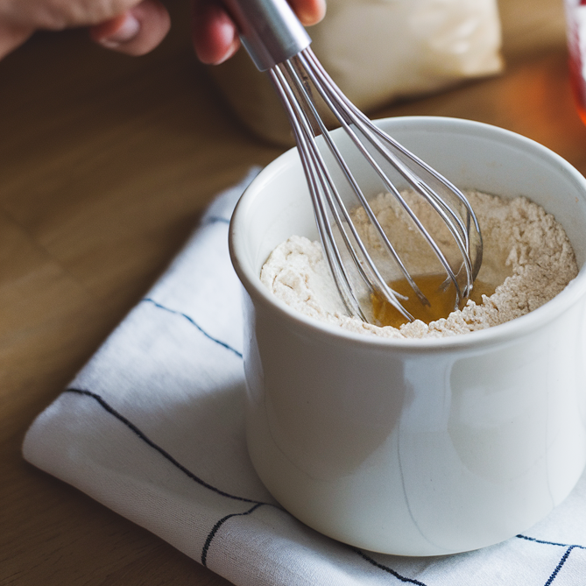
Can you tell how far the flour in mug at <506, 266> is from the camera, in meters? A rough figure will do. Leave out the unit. 0.40
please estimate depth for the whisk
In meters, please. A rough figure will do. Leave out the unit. 0.42
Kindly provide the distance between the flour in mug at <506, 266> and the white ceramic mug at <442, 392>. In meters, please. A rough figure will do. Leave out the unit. 0.06
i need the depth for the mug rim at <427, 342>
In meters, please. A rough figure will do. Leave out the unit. 0.34
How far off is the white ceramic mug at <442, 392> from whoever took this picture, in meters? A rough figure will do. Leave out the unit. 0.35
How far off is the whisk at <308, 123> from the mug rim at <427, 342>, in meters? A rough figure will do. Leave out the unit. 0.10
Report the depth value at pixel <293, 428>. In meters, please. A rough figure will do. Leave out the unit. 0.37
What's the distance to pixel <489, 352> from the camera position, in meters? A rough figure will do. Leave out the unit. 0.34
